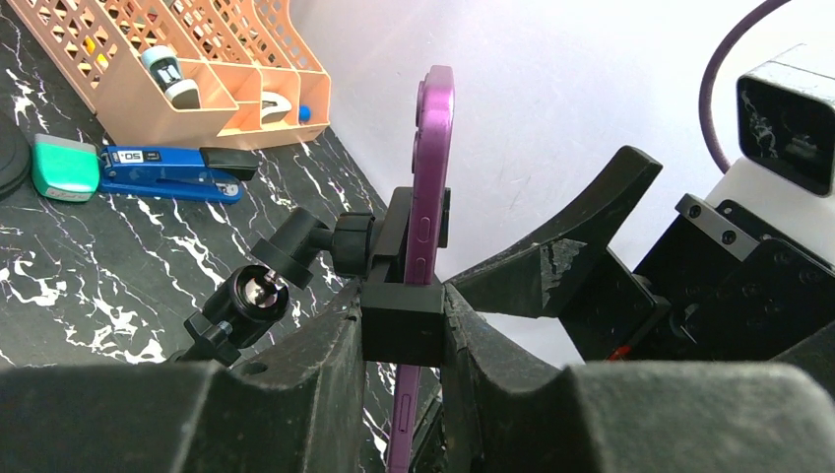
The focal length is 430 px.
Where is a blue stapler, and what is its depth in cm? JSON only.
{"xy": [172, 172], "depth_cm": 41.2}
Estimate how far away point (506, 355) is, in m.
0.084
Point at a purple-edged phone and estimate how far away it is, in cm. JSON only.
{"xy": [436, 89], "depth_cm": 11.1}
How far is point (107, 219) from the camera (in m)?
0.374
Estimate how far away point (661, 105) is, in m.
0.612
